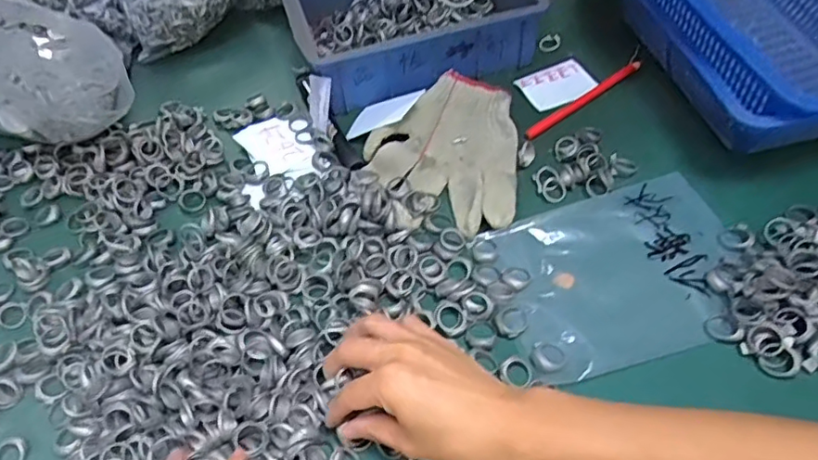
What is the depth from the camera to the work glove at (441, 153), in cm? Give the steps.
Opposite edges: (458, 73), (458, 229)
True size across the view ~ 14.3 cm
Size in pixels = 229 - 73 = 156 px
Focal length ~ 600 px
Distance = focal length * true size / size in pixels = 600 * 14.3 / 156 = 55.0 cm
